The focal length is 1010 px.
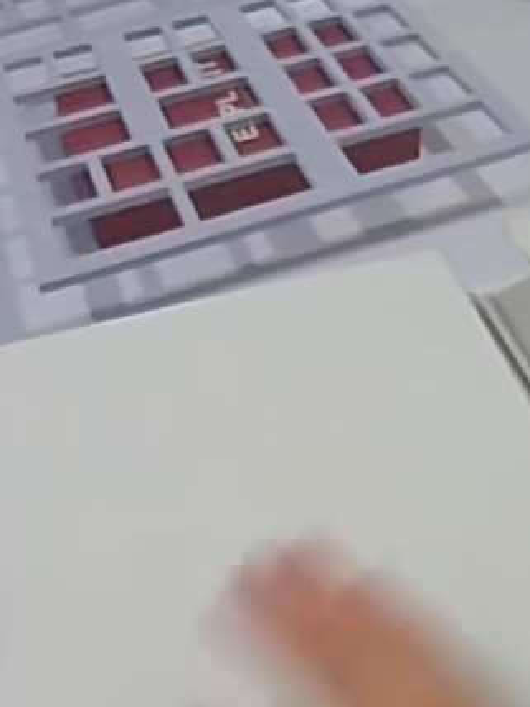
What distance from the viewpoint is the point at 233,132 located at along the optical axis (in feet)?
2.903

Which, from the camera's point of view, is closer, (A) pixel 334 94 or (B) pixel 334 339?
(B) pixel 334 339

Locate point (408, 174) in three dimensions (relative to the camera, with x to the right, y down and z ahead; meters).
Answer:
(0.118, -0.147, 0.819)

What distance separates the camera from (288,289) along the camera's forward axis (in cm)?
76.0

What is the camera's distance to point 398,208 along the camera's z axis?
2.948ft

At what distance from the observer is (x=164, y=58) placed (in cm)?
98.1

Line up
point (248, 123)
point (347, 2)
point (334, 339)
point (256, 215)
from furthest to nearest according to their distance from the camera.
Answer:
point (347, 2)
point (248, 123)
point (256, 215)
point (334, 339)

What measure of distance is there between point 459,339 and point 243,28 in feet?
1.590

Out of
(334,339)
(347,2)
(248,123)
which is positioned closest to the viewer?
(334,339)

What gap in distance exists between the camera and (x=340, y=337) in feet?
2.339

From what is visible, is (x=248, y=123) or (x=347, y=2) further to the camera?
(x=347, y=2)

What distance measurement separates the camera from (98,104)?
3.111ft

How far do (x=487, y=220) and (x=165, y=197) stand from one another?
281mm

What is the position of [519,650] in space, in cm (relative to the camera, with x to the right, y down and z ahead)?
(13.3, 15.4, 54.4)

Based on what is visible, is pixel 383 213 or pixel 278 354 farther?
pixel 383 213

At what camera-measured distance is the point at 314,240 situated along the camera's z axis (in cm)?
86.4

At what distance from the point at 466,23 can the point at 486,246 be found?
381mm

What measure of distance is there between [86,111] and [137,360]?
0.323 meters

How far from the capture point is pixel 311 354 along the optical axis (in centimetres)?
71.0

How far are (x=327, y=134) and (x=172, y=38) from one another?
24.1 centimetres

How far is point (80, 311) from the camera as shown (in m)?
0.832

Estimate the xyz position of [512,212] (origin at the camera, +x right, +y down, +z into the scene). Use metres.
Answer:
(0.215, -0.123, 0.873)

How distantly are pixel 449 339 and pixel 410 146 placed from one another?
0.930 feet
